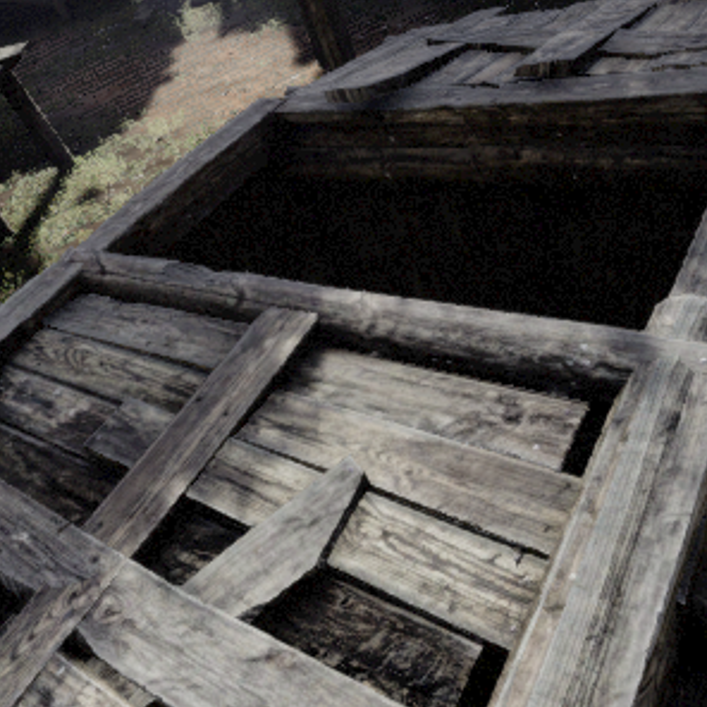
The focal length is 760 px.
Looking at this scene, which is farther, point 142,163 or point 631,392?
point 142,163

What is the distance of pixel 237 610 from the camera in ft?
10.8

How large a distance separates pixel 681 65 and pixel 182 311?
383cm

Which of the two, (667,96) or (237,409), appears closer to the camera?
(237,409)

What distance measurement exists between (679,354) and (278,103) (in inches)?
198

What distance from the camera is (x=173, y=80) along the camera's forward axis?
1853 cm

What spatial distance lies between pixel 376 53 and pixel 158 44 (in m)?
15.7

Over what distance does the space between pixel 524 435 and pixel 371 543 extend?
835 mm

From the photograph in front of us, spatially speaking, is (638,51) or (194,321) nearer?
(194,321)

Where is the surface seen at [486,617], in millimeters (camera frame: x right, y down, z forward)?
(477, 942, 3041)

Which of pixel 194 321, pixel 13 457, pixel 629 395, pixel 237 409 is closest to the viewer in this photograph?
pixel 629 395

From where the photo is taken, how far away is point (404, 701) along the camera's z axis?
293 cm

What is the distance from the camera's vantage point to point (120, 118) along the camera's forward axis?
17.5 m

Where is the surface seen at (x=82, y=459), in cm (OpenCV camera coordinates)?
(-155, 58, 442)

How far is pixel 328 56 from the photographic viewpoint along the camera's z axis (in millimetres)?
9645

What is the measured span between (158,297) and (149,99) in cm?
1435

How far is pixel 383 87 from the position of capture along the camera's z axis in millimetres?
6223

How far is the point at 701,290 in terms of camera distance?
370 cm

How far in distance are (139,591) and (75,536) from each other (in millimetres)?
559

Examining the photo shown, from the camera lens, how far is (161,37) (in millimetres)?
21167

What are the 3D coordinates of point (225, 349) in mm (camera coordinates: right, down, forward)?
(-787, -45, 4664)

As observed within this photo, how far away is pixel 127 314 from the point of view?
534 centimetres

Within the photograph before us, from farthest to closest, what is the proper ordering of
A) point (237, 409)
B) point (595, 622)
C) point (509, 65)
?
point (509, 65) → point (237, 409) → point (595, 622)
